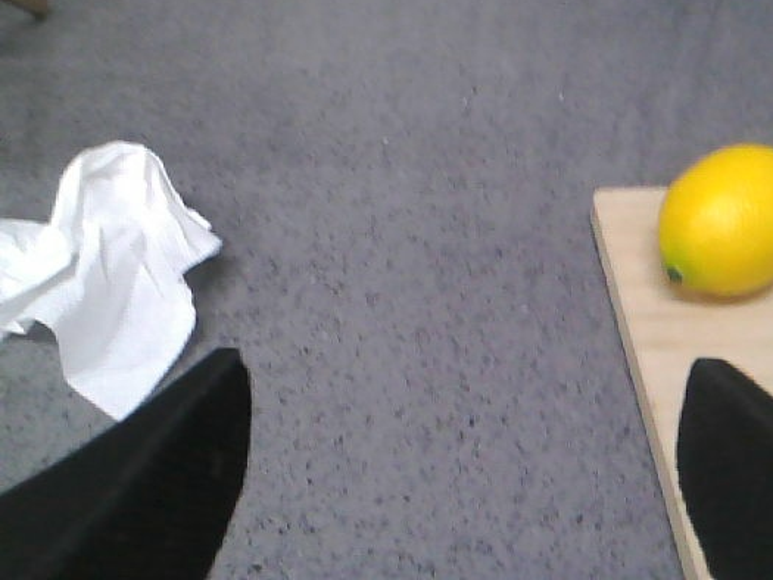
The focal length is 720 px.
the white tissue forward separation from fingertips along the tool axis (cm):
22.0
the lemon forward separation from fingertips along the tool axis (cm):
20.7
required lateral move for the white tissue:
left
